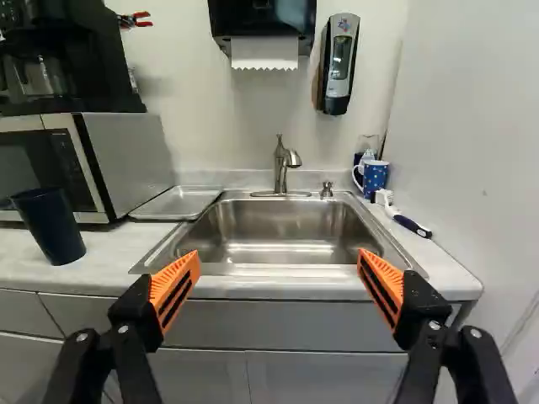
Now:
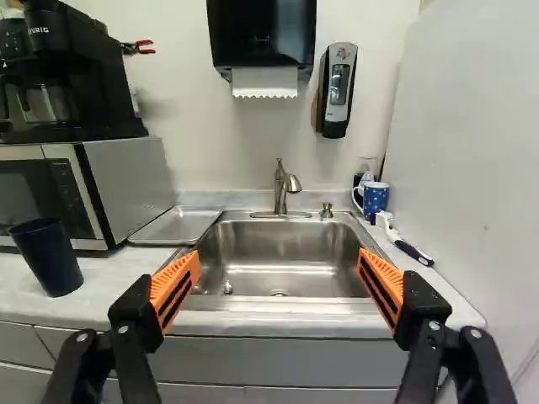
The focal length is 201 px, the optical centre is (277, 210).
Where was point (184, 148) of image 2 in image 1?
[183, 127]
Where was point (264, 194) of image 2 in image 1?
[264, 174]
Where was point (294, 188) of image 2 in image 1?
[294, 162]
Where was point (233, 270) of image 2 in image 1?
[234, 248]
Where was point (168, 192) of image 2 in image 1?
[167, 171]
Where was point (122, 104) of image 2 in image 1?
[120, 78]
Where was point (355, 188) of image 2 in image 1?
[356, 167]
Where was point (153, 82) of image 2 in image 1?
[150, 57]
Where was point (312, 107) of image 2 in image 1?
[313, 83]
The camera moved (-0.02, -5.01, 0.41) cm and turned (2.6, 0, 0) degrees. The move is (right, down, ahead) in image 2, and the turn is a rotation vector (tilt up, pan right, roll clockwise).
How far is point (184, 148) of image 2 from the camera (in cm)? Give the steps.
Match in image 1: (183, 127)
Lens distortion: small
With the camera's turn undone = (183, 127) rotated by (-2.6, 0, 0) degrees = (185, 137)
Shift in y = 137 - 148 = -11 px
Pixels from centre = 137 - 210 = -73 px
Depth = (focal length * move down - pixels from centre * move ahead) / shift = (201 * (-5.01) - (-73) * 0.41) / (-11) = (-1007.01 - (-29.93)) / (-11) = -977.08 / (-11) = 88.8 cm
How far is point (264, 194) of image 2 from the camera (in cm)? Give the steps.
Match in image 1: (264, 174)
Lens distortion: small
With the camera's turn undone = (264, 174) rotated by (-2.6, 0, 0) degrees = (264, 183)
Shift in y = 183 - 194 = -11 px
Pixels from centre = 183 - 210 = -27 px
Depth = (focal length * move down - pixels from centre * move ahead) / shift = (201 * (-5.01) - (-27) * 0.41) / (-11) = (-1007.01 - (-11.07)) / (-11) = -995.94 / (-11) = 90.5 cm
